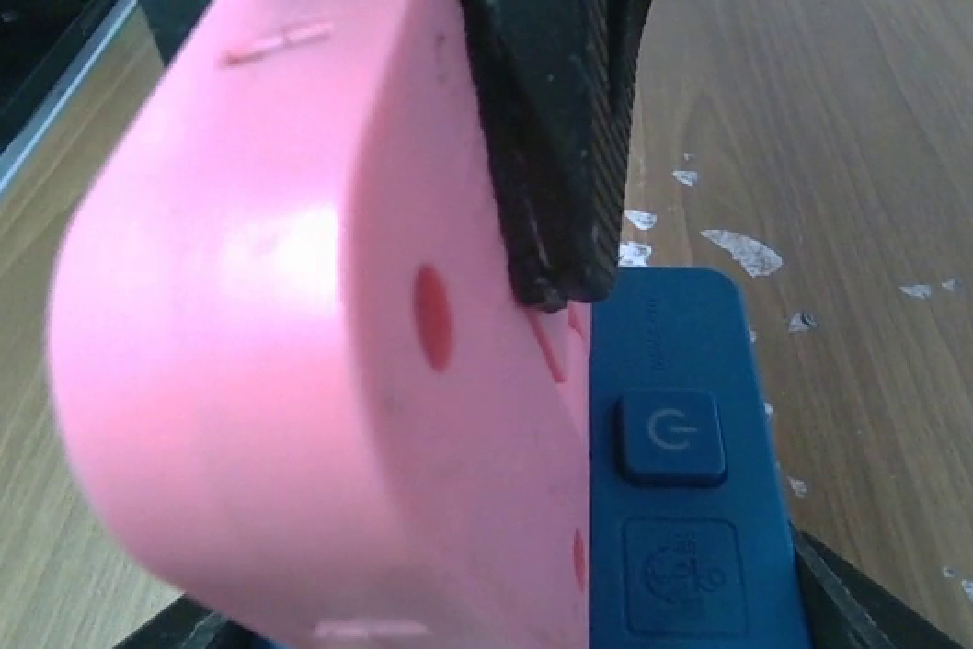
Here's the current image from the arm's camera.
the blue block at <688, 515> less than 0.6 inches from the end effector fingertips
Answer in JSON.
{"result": false}

